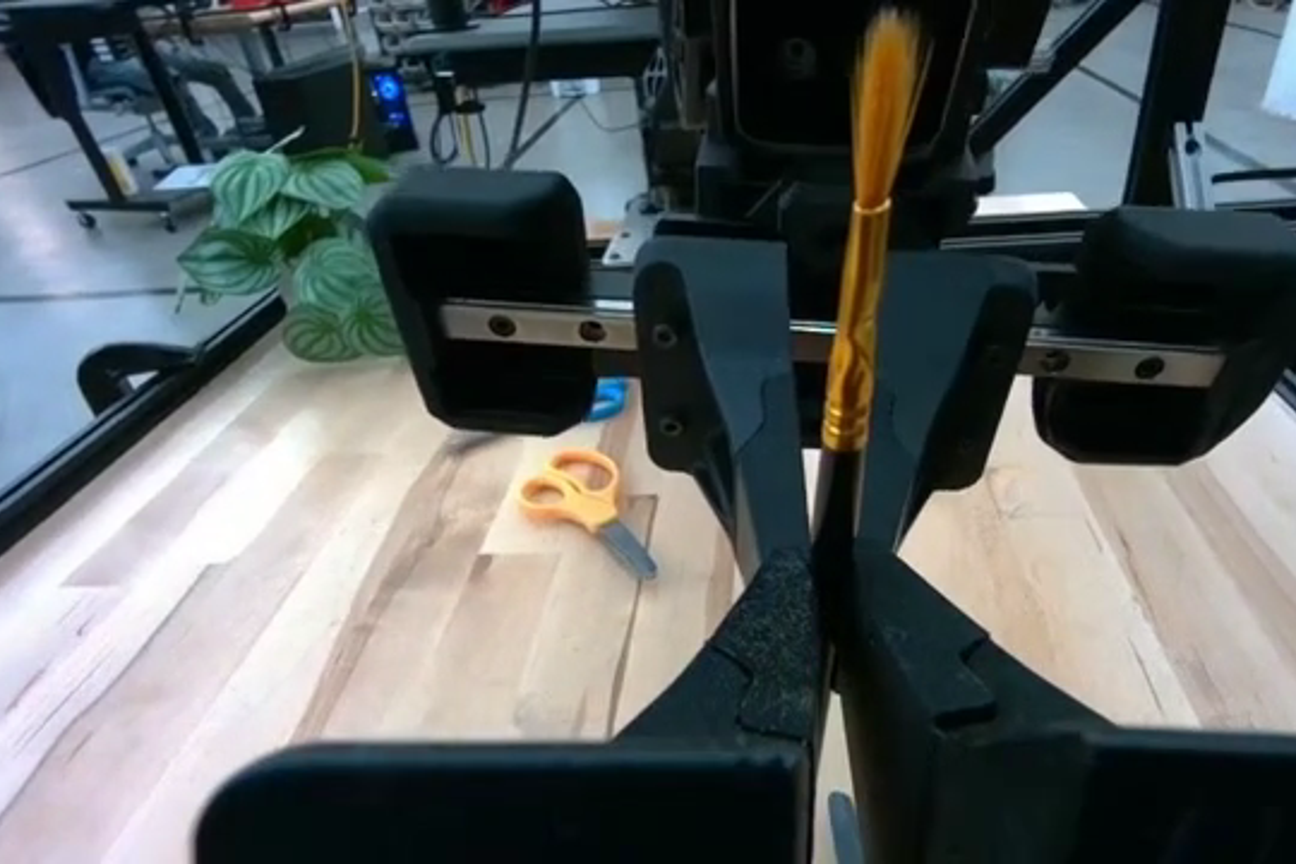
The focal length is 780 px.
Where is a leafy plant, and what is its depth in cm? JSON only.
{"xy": [284, 241], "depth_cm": 55.4}
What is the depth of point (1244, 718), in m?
0.284
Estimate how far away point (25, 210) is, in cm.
428.2
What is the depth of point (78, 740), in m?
0.314
